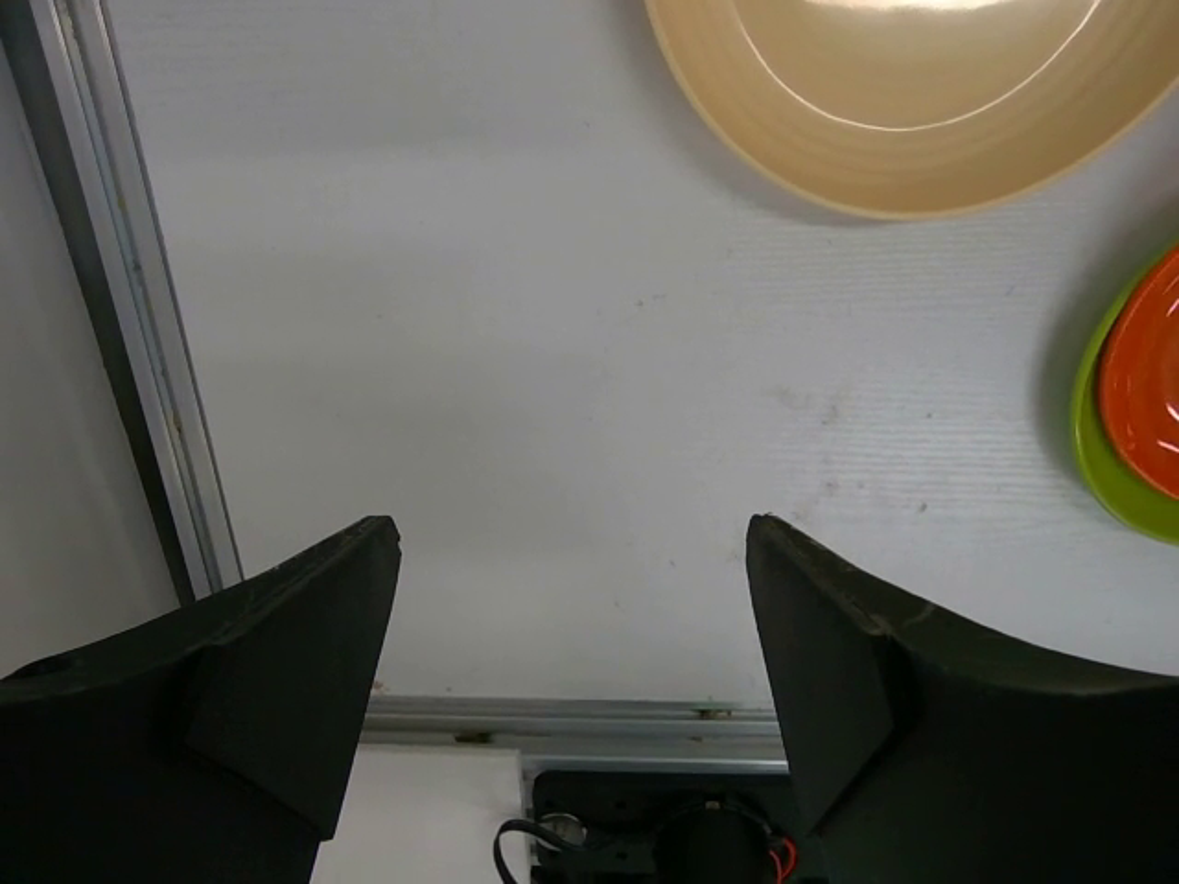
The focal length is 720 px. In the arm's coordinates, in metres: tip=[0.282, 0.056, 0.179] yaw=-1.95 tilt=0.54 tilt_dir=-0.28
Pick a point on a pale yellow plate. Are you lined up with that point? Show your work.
Pale yellow plate: pixel (890, 109)
Where the gripper would land: (604, 353)
Offset right in the picture ≈ 0.104 m
Offset up in the picture ≈ 0.093 m
Picture right, in the arm's axes = (cos(yaw), sin(yaw)) = (cos(-1.95), sin(-1.95)) = (-0.370, -0.929)
Picture up, in the arm's axes = (-sin(yaw), cos(yaw)) = (0.929, -0.370)
Move = offset right · picture right + offset up · picture up = 0.104 · (-0.370, -0.929) + 0.093 · (0.929, -0.370) = (0.048, -0.131) m
Target = tip + move = (0.282, 0.056) + (0.048, -0.131) = (0.330, -0.075) m
Length of the move = √(0.048² + (-0.131)²) = 0.140 m
Lined up (within 0.02 m)? 0.140 ≥ 0.02, so no
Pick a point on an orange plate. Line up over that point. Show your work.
Orange plate: pixel (1139, 360)
Where the gripper would land: (604, 353)
Offset right in the picture ≈ 0.213 m
Offset up in the picture ≈ 0.002 m
Picture right, in the arm's axes = (cos(yaw), sin(yaw)) = (cos(-1.95), sin(-1.95)) = (-0.370, -0.929)
Picture up, in the arm's axes = (-sin(yaw), cos(yaw)) = (0.929, -0.370)
Move = offset right · picture right + offset up · picture up = 0.213 · (-0.370, -0.929) + 0.002 · (0.929, -0.370) = (-0.077, -0.199) m
Target = tip + move = (0.282, 0.056) + (-0.077, -0.199) = (0.205, -0.143) m
Length of the move = √((-0.077)² + (-0.199)²) = 0.213 m
Lined up before the move (within 0.02 m)? 0.213 ≥ 0.02, so no
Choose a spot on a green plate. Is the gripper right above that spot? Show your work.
Green plate: pixel (1144, 507)
Where the gripper would land: (604, 353)
Offset right in the picture ≈ 0.233 m
Offset up in the picture ≈ -0.062 m
Picture right, in the arm's axes = (cos(yaw), sin(yaw)) = (cos(-1.95), sin(-1.95)) = (-0.370, -0.929)
Picture up, in the arm's axes = (-sin(yaw), cos(yaw)) = (0.929, -0.370)
Move = offset right · picture right + offset up · picture up = 0.233 · (-0.370, -0.929) + (-0.062) · (0.929, -0.370) = (-0.144, -0.194) m
Target = tip + move = (0.282, 0.056) + (-0.144, -0.194) = (0.138, -0.138) m
Length of the move = √((-0.144)² + (-0.194)²) = 0.242 m
Lined up (within 0.02 m)? 0.242 ≥ 0.02, so no
